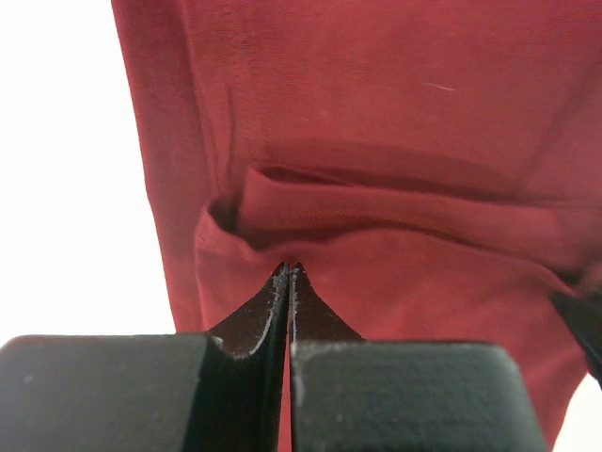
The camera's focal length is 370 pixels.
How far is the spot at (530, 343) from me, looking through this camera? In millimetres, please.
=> 208 millimetres
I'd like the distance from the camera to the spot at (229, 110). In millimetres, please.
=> 140 millimetres
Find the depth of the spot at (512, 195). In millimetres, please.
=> 168 millimetres
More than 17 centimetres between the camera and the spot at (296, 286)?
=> No
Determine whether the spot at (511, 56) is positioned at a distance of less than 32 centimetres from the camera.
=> Yes
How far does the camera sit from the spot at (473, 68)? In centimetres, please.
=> 14.2 centimetres
